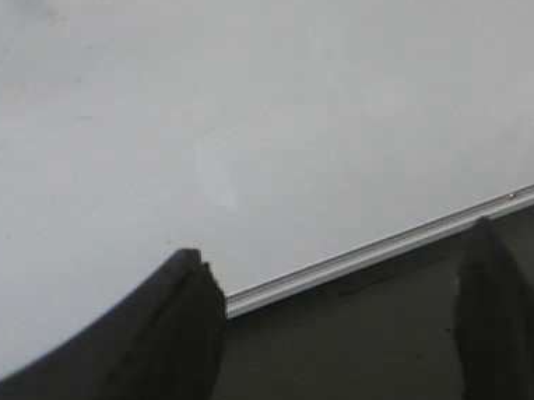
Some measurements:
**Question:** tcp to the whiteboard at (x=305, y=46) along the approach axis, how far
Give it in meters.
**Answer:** Counting only the direction the gripper points, the whiteboard at (x=305, y=46) is ahead of the jaw tips by 0.29 m.

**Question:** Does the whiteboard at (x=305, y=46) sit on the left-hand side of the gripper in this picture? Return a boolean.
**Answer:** True

